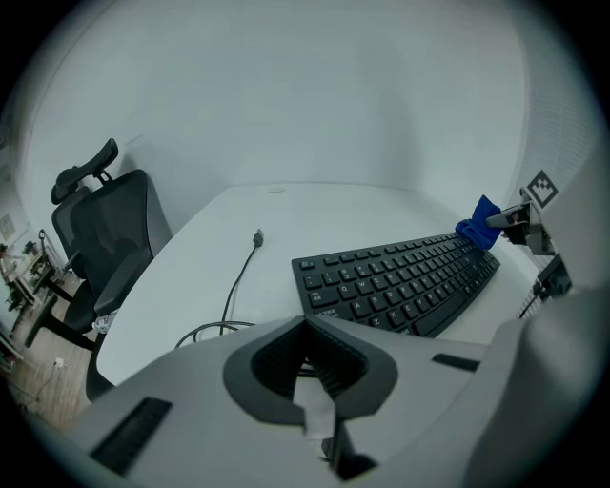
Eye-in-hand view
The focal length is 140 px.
Input: i need the depth for the point at (256, 218)
I need it in mm. Leave out the unit.
Output: 293
Input: What's the 3D distance the point at (341, 243) to the point at (376, 257) (mm)? Leave out the unit.
Output: 69
Input: Estimate depth: the point at (341, 316). I need it in mm. Leave out the unit.
Output: 123
Input: What depth would a depth sensor at the camera report for the point at (420, 282) (mm)? Leave out the unit.
Output: 137
Input: What distance is the point at (328, 211) from the camera at (mm)? Leave out the unit.
Output: 323
Input: Now find how far the point at (341, 316) is from the point at (347, 132). I need it in mm. Leave out the unit.
Output: 562
Input: Estimate how far from the lens the point at (347, 132) is. I need it in mm. Leave out the unit.
Output: 425
